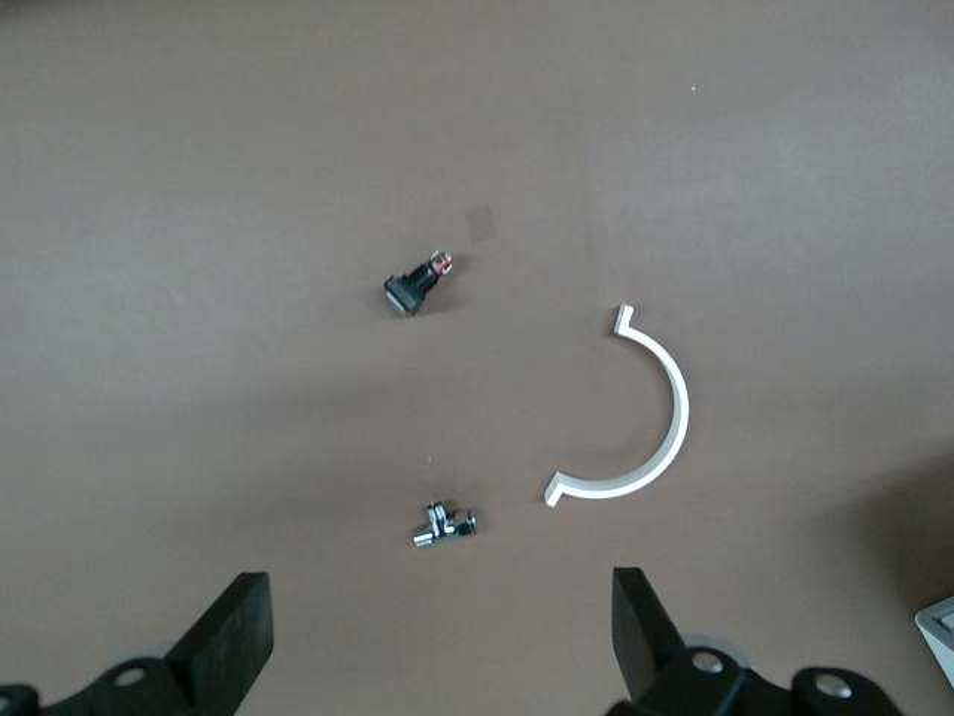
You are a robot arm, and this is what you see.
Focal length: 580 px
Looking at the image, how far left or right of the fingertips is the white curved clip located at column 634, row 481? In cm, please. right: 14.8 cm
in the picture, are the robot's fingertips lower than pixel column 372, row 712 no
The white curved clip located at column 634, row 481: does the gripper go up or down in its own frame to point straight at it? down
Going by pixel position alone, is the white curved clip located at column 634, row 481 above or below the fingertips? above
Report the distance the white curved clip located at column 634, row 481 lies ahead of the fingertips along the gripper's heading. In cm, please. 35.4 cm
